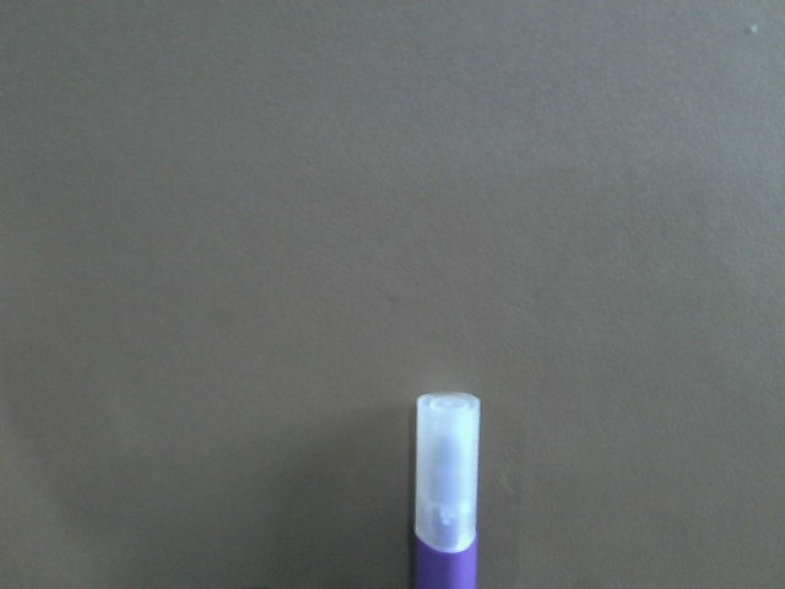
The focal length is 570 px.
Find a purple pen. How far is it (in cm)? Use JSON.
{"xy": [448, 416], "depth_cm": 13.7}
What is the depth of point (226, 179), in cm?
13.9
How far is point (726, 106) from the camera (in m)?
0.14
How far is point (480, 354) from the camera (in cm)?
14.7
